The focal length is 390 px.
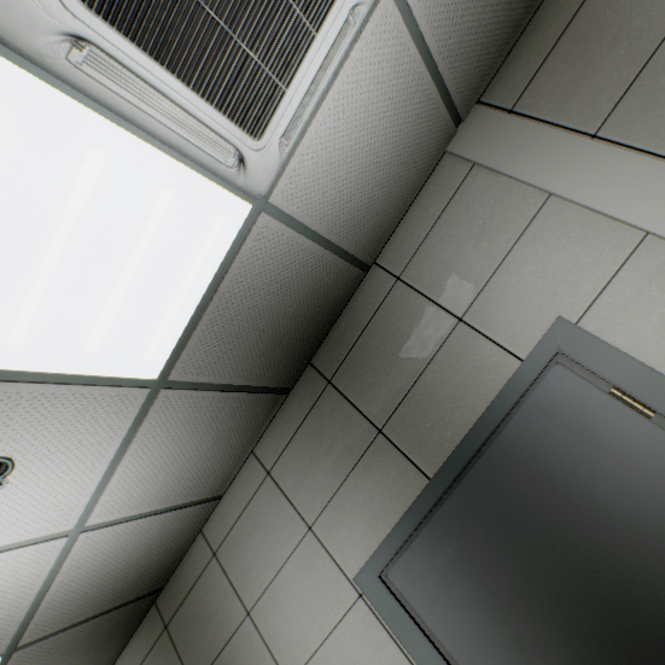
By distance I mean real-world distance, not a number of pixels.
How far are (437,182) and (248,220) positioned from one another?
126cm

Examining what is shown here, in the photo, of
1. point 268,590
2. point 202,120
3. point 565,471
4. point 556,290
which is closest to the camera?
point 202,120

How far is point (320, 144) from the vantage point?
176 cm

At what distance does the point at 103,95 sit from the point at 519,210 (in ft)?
6.23

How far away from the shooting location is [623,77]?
6.16 ft

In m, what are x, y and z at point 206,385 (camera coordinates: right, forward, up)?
(-0.69, 2.18, -0.30)

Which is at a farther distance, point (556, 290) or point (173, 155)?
point (556, 290)

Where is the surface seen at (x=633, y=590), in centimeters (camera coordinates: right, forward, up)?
(126, 152, -108)

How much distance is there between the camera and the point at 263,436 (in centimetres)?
283

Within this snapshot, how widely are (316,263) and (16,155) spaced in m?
1.31

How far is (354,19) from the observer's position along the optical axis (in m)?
1.49

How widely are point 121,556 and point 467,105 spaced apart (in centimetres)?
352

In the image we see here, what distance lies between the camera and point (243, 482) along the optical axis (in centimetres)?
287

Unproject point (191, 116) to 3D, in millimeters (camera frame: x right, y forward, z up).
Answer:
(-461, 1317, 710)

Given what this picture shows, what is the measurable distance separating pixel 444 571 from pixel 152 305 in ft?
6.33

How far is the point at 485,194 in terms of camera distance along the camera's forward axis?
218 centimetres

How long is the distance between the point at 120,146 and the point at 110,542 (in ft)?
7.42

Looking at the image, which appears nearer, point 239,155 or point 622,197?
point 239,155

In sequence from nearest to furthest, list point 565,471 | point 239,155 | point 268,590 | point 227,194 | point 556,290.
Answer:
point 239,155
point 227,194
point 565,471
point 556,290
point 268,590

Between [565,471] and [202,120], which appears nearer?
[202,120]

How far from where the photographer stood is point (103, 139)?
4.11 ft

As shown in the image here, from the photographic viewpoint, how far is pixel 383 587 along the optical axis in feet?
6.94

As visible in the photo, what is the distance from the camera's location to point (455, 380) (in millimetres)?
2102
